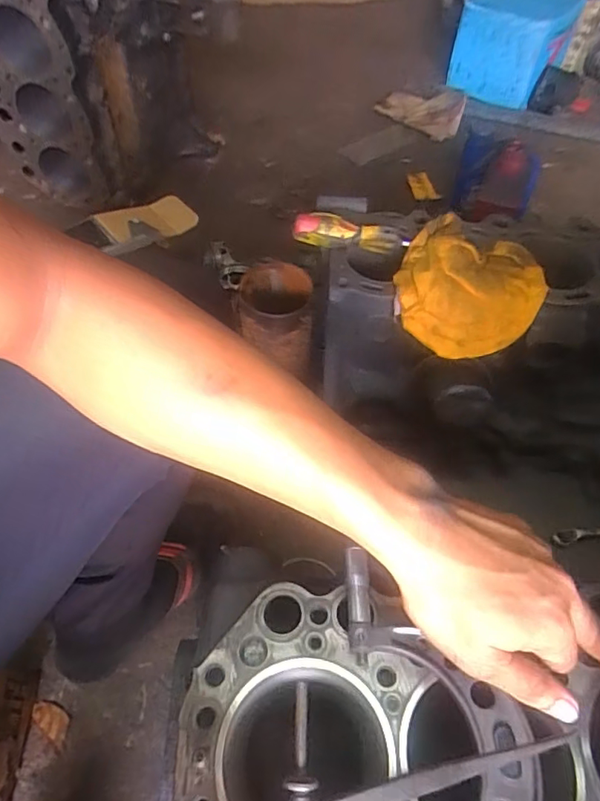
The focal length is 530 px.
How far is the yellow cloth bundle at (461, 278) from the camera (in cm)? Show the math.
Edge pixels: (402, 259), (532, 324)
Real size ≈ 15.6 cm
Apparent size = √((532 - 402)² + (324 - 259)²) = 145 px
Depth = focal length × real size / apparent size = 530 × 15.6 / 145 = 57.0 cm
